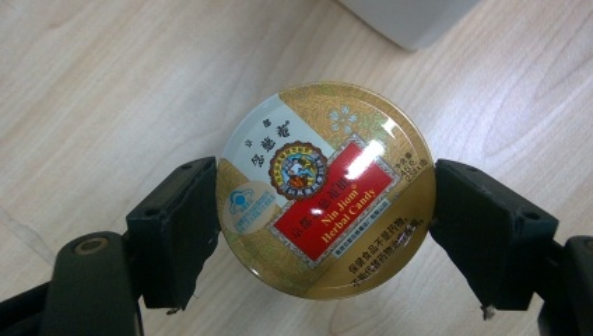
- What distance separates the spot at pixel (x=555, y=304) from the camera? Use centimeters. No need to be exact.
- The depth is 6 cm.
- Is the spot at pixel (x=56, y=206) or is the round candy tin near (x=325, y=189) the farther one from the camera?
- The spot at pixel (x=56, y=206) is further away.
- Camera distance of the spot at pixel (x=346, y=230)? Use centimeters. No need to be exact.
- 9 cm from the camera.
